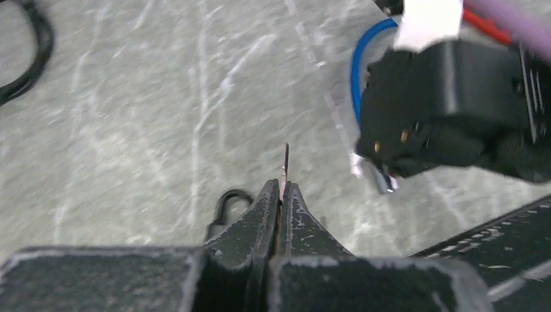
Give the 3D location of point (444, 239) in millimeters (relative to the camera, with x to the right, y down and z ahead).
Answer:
(198, 98, 393)

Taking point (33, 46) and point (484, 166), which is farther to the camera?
point (33, 46)

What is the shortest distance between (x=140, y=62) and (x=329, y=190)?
26.8cm

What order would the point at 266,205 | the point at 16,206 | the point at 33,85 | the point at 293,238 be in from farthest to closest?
the point at 33,85 > the point at 16,206 > the point at 266,205 > the point at 293,238

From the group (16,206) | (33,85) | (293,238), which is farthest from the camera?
(33,85)

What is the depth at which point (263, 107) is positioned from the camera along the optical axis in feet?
1.358

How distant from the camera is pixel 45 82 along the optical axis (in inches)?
15.85

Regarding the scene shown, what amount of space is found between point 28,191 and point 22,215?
0.081 feet

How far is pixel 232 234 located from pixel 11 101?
421 millimetres

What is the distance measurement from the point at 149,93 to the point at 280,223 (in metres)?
0.355

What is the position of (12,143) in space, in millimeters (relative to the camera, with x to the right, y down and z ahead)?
(-280, -13, 385)

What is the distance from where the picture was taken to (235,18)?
1.440ft

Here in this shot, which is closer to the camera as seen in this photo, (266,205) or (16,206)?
(266,205)

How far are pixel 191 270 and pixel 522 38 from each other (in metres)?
0.147

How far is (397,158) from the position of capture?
6.49 inches

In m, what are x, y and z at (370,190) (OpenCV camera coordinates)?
(0.112, 0.040, 0.400)

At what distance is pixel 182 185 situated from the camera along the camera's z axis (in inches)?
15.28

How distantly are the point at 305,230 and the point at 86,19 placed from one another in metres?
0.446

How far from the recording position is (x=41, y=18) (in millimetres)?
416

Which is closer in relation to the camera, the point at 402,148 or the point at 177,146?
the point at 402,148

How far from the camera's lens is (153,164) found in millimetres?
391

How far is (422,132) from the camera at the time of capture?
150 millimetres

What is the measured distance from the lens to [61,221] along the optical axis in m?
0.372
